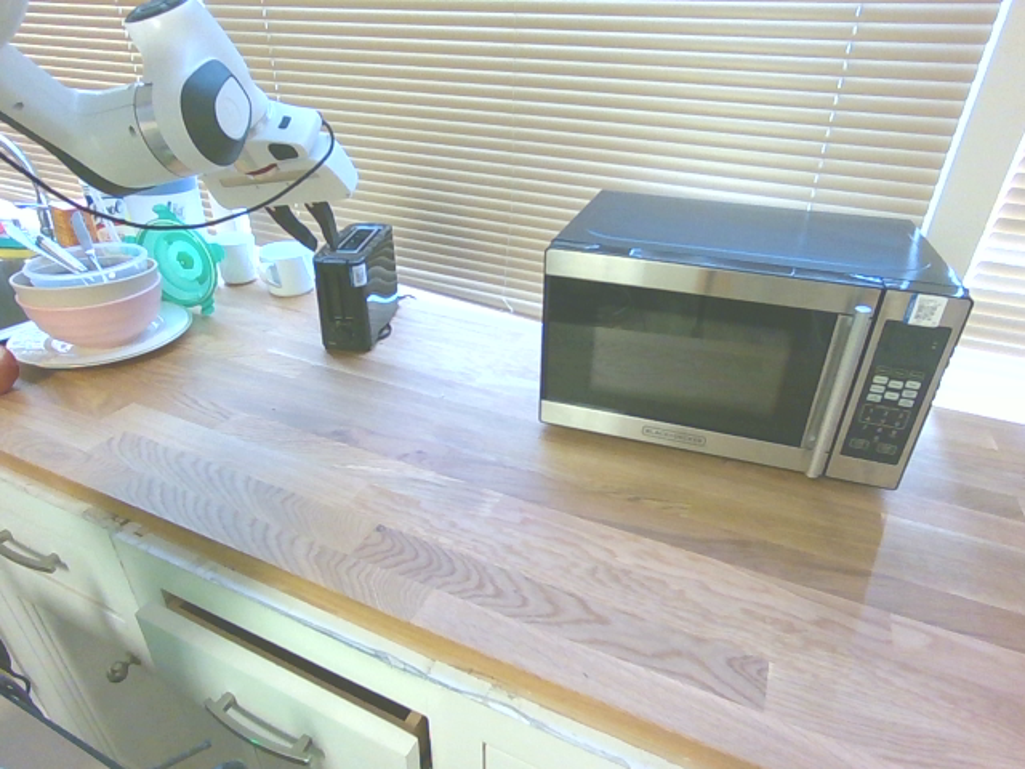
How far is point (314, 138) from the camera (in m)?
0.729
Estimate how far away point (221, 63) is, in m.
0.629
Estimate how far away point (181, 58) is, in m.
0.604
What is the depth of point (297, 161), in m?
0.740
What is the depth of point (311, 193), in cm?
79.5
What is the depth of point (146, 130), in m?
0.598
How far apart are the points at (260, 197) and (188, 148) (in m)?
0.210
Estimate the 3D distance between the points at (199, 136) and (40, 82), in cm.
13.1
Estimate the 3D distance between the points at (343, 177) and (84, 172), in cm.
26.3
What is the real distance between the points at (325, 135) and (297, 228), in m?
0.162
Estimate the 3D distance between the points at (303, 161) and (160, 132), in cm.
16.8
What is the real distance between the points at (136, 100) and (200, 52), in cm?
8.0
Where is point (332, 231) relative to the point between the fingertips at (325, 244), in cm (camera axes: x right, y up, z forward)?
2.1, 0.8, -4.1
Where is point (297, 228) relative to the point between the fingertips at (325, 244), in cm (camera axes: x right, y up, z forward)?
-2.9, 1.4, -3.4
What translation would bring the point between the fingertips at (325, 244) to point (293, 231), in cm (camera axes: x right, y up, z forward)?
-3.5, 1.1, -3.0
